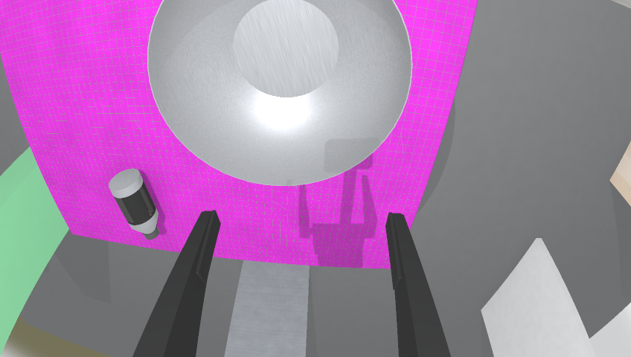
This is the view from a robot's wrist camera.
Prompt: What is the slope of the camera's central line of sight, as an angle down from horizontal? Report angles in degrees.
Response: 52

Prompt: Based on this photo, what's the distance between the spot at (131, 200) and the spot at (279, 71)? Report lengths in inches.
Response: 11.7

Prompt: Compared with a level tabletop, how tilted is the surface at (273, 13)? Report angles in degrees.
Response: 0

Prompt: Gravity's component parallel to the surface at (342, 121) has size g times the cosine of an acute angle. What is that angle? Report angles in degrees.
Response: 38

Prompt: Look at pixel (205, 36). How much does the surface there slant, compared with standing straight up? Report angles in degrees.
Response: 49

